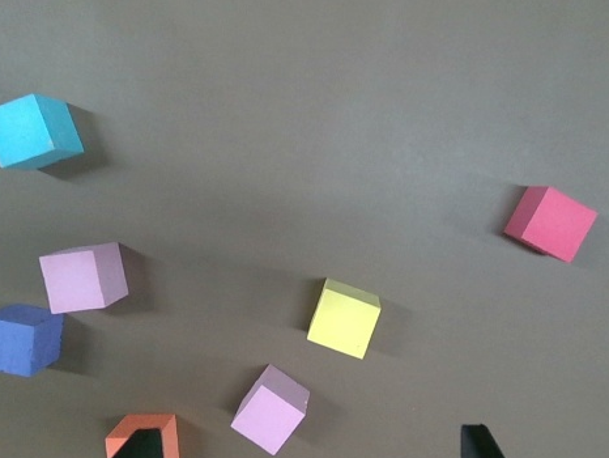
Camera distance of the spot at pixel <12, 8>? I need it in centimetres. ~58.9 cm
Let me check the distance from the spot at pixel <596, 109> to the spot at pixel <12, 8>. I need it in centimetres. ~65.4 cm
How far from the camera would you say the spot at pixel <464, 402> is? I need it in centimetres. ~58.4 cm
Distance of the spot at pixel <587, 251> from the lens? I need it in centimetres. ~55.3 cm
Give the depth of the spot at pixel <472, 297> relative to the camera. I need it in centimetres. ~57.1 cm
